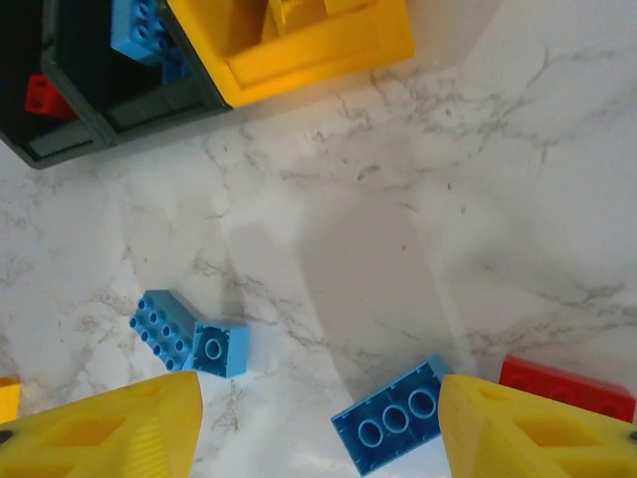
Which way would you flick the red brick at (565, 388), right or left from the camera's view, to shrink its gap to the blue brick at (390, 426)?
Left
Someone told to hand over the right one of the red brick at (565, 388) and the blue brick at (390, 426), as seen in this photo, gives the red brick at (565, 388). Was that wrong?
No
